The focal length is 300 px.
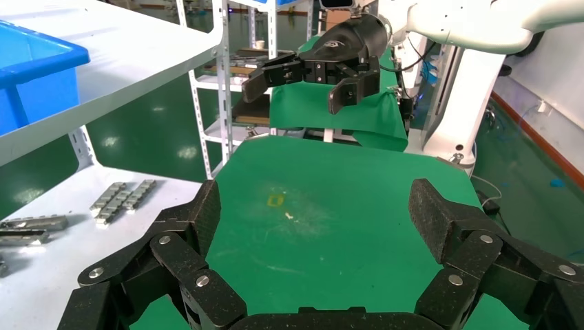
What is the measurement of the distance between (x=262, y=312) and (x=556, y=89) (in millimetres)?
3566

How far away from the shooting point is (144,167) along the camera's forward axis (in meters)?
2.189

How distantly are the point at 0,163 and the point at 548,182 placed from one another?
10.267ft

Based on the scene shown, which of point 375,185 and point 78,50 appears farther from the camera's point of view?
point 375,185

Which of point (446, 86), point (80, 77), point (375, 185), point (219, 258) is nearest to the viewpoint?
point (80, 77)

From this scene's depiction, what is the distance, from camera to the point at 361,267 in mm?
511

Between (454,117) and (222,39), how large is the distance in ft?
5.335

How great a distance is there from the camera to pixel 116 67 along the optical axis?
1.518ft

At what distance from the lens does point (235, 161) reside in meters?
0.744

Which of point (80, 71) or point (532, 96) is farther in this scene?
point (532, 96)

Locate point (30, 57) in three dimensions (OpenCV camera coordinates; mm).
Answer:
(-293, -125, 332)

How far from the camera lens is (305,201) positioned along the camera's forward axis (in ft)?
2.107

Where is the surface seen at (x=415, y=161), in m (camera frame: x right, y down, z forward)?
(0.329, -0.018, 0.800)

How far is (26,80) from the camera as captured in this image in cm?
26.1

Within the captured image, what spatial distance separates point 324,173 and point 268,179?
0.450 ft

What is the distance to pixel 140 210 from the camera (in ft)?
2.441

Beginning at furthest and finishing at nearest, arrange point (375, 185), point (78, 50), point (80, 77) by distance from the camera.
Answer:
point (375, 185), point (80, 77), point (78, 50)

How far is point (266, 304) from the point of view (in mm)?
443

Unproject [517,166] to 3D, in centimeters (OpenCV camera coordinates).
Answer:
(194.6, -2.3, 257.0)

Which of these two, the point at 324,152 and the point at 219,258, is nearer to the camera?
the point at 219,258

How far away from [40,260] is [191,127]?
225.2cm

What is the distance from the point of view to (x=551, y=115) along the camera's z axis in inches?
109.76

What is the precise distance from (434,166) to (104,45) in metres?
0.785
